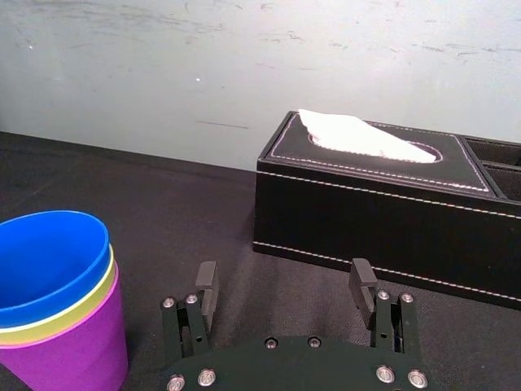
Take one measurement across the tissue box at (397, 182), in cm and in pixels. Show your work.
Physical span ~ 14.5 cm
Endpoints: (382, 278), (406, 128)
Apparent span = sqrt((406 - 382)**2 + (278 - 128)**2) = 152 px
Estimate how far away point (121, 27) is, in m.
0.629
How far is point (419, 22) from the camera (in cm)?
50.0
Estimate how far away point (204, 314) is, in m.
0.153
